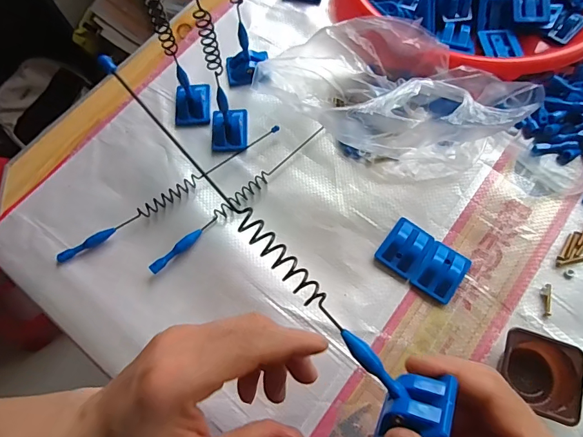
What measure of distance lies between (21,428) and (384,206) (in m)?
0.297

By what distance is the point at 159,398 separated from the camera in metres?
0.183

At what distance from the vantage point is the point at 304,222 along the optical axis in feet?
1.168

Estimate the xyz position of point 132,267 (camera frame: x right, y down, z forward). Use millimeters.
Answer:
(-138, 42, 348)

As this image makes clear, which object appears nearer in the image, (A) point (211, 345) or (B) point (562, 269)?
(A) point (211, 345)

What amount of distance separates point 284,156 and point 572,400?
11.47 inches

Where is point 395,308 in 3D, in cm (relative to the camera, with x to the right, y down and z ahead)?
(8.4, 7.3, 32.7)

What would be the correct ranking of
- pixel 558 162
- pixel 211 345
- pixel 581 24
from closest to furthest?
pixel 211 345 < pixel 558 162 < pixel 581 24

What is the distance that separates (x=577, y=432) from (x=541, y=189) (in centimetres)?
19.5

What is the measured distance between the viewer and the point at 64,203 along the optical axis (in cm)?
37.5

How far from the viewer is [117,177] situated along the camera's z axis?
373 millimetres

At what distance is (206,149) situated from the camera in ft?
1.271

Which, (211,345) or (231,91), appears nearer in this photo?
(211,345)

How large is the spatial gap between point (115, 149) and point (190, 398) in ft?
0.929

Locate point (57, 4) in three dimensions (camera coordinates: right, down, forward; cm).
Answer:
(-60.8, -55.6, 104.3)

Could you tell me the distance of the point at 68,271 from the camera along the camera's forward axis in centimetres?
34.9

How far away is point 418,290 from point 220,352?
19.5cm

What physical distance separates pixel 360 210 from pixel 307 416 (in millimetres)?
173

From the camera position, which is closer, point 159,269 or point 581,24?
point 159,269

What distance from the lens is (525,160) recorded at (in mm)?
372

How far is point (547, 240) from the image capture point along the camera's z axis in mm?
342

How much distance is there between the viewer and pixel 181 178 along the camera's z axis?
1.205ft

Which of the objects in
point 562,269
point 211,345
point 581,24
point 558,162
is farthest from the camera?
point 581,24
